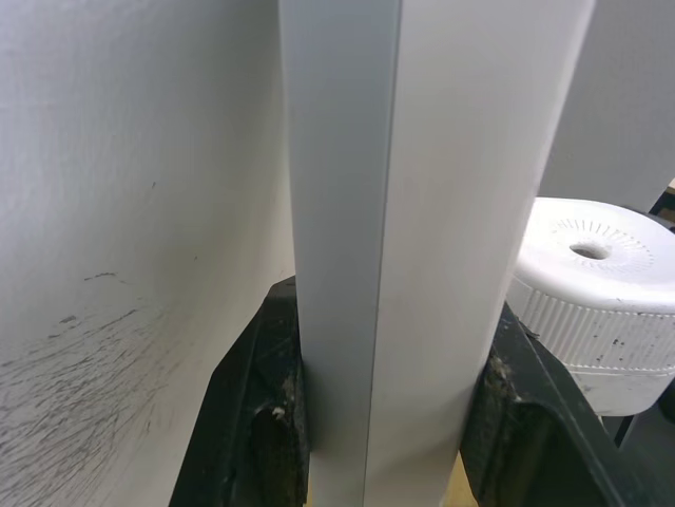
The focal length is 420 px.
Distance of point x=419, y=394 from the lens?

approx. 62 millimetres

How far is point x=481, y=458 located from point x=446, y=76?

approx. 56 millimetres

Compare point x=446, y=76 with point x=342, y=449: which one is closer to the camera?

point x=446, y=76

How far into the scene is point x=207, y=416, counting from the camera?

approx. 58 millimetres

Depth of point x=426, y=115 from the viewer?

approx. 48 millimetres

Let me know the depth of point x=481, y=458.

approx. 65 millimetres

